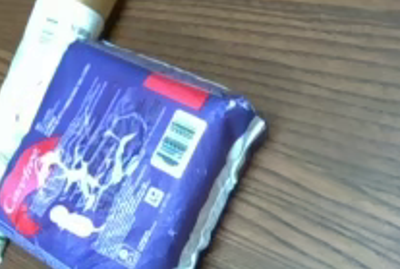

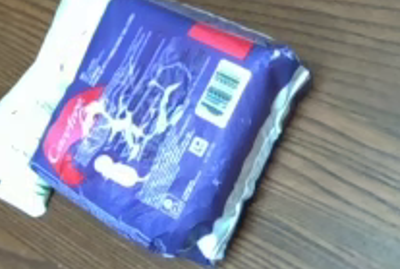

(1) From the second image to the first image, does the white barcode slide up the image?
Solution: no
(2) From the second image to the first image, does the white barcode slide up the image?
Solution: no
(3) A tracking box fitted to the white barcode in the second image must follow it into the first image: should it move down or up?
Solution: down
